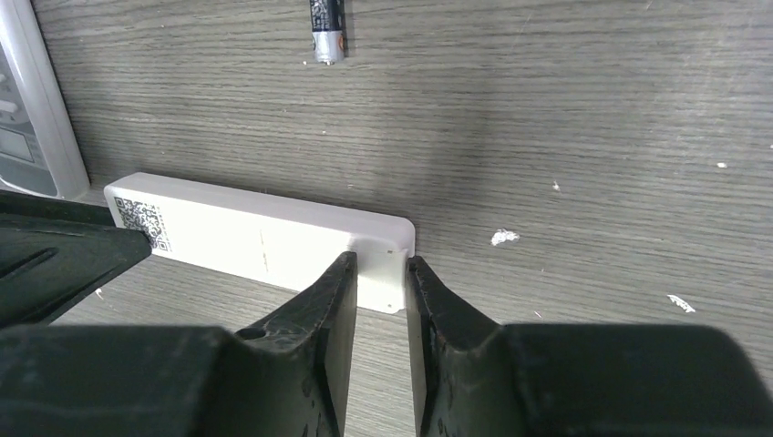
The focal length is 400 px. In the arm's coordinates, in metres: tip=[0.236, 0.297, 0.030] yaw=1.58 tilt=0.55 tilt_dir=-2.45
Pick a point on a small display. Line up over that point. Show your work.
Small display: pixel (15, 147)
Going straight down, the gripper lands at: (380, 264)
Offset right in the picture ≈ -0.200 m
Offset up in the picture ≈ 0.025 m
Picture right, in the arm's axes = (cos(yaw), sin(yaw)) = (cos(1.58), sin(1.58)) = (-0.009, 1.000)
Picture up, in the arm's axes = (-sin(yaw), cos(yaw)) = (-1.000, -0.009)
Move = offset right × picture right + offset up × picture up = -0.200 × (-0.009, 1.000) + 0.025 × (-1.000, -0.009) = (-0.023, -0.200) m
Target = tip + move = (0.236, 0.297) + (-0.023, -0.200) = (0.213, 0.097) m
Length of the move = √((-0.023)² + (-0.200)²) = 0.201 m
Already lined up (within 0.02 m)? 0.201 ≥ 0.02, so no
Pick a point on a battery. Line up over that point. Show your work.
Battery: pixel (323, 18)
Going straight down, the gripper lands at: (380, 264)
Offset right in the picture ≈ -0.023 m
Offset up in the picture ≈ 0.083 m
Picture right, in the arm's axes = (cos(yaw), sin(yaw)) = (cos(1.58), sin(1.58)) = (-0.009, 1.000)
Picture up, in the arm's axes = (-sin(yaw), cos(yaw)) = (-1.000, -0.009)
Move = offset right × picture right + offset up × picture up = -0.023 × (-0.009, 1.000) + 0.083 × (-1.000, -0.009) = (-0.083, -0.024) m
Target = tip + move = (0.236, 0.297) + (-0.083, -0.024) = (0.153, 0.273) m
Length of the move = √((-0.083)² + (-0.024)²) = 0.086 m
Already lined up (within 0.02 m)? 0.086 ≥ 0.02, so no
